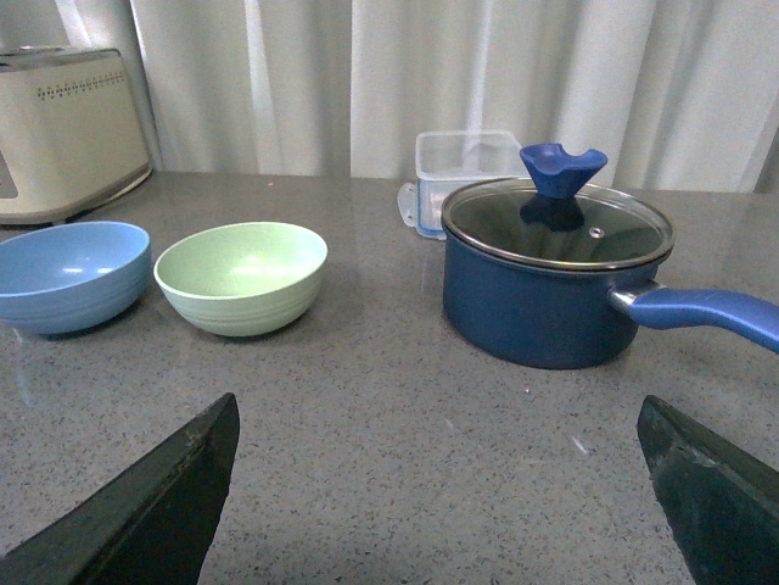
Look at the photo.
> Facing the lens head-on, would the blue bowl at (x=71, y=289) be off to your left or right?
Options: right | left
right
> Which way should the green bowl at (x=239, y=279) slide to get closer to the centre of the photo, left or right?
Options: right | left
right
